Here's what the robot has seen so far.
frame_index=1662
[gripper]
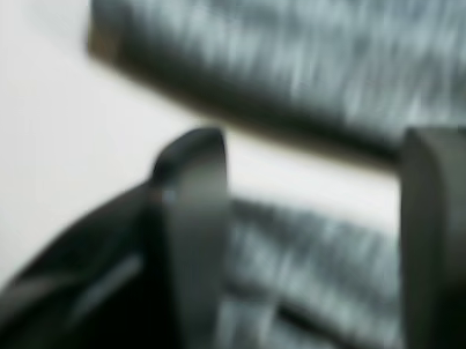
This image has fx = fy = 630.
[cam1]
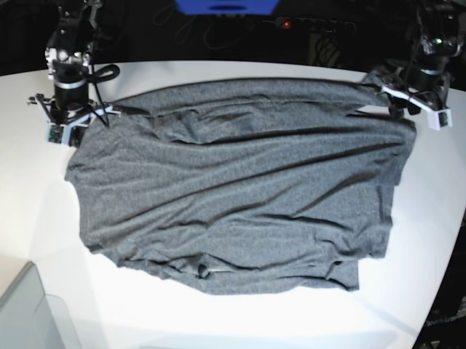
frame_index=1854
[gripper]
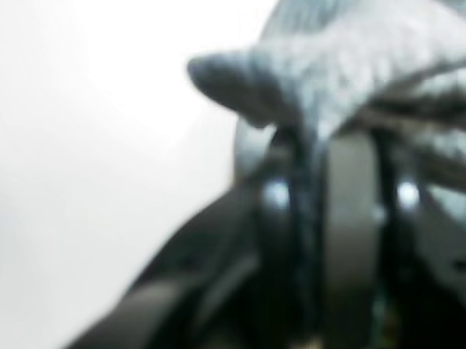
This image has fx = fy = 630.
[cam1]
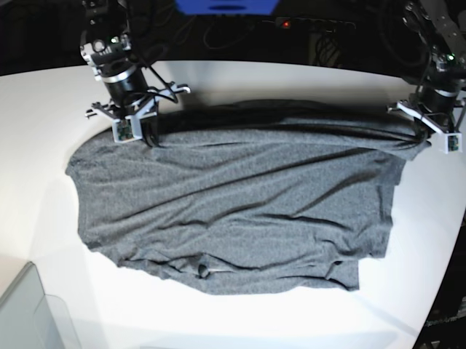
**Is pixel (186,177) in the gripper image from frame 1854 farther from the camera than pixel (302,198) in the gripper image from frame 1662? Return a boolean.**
true

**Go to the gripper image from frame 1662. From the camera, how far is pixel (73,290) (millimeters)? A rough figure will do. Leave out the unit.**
80

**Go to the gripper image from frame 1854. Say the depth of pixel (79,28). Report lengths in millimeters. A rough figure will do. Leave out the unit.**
269

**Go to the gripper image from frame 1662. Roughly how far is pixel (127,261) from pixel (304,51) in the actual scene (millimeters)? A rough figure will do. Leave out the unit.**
133

